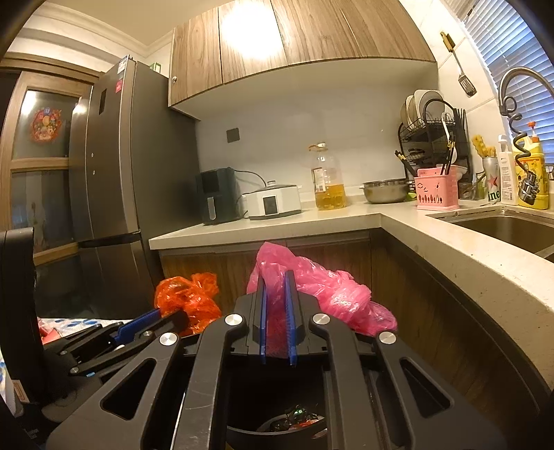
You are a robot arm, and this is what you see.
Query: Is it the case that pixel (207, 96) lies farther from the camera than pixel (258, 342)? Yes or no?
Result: Yes.
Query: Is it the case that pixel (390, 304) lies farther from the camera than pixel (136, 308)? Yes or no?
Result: No.
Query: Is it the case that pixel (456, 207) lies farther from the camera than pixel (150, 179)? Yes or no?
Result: No.
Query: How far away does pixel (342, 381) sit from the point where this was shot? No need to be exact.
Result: 47 millimetres.
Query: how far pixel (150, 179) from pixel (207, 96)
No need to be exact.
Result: 561 millimetres.
